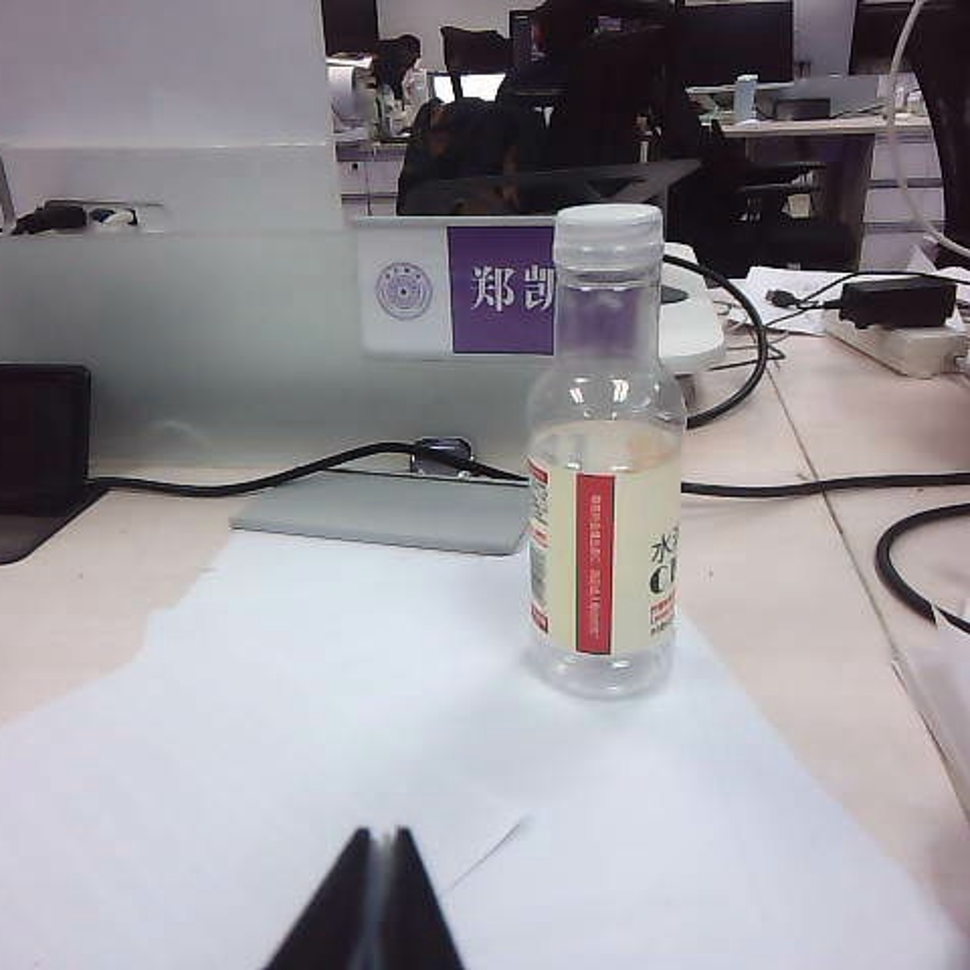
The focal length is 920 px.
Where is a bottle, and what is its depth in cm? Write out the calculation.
Location: (605, 413)
Opposite edges: (606, 205), (606, 696)
Size in pixels = 696 - 205 = 491 px
True size ≈ 20.1 cm
Distance = focal length * true size / size in pixels = 920 * 20.1 / 491 = 37.7 cm
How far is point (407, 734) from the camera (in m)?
0.381
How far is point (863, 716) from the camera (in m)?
0.379
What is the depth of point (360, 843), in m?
0.328
